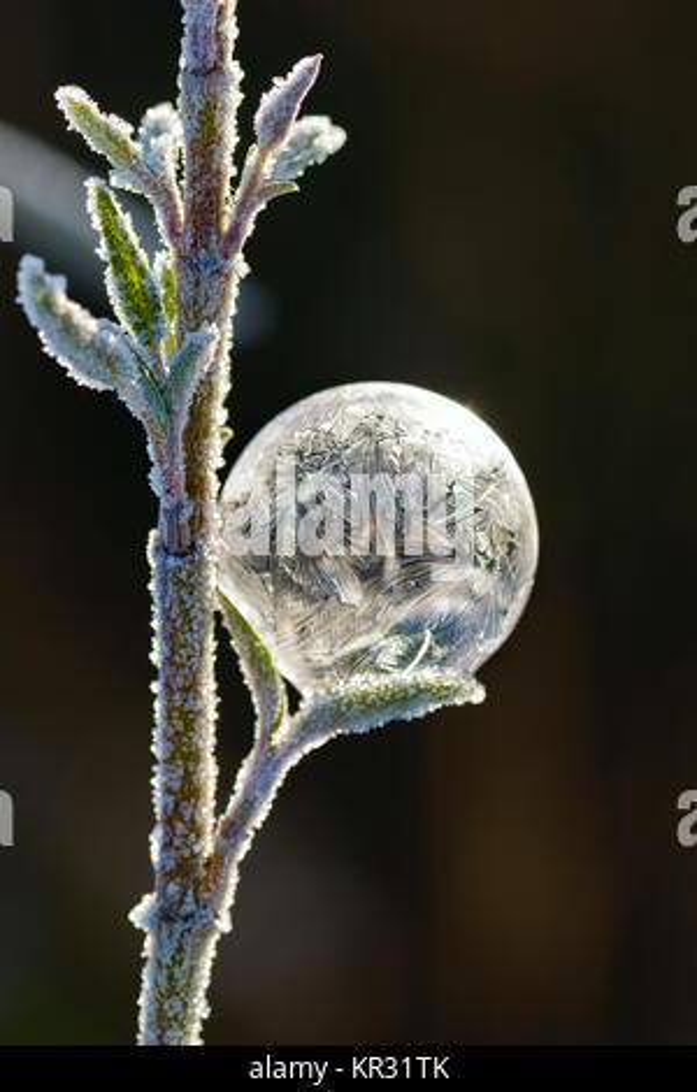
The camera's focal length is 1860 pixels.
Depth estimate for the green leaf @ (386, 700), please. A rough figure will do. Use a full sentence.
In camera coordinates, the green leaf @ (386, 700) has a depth of 15 centimetres.
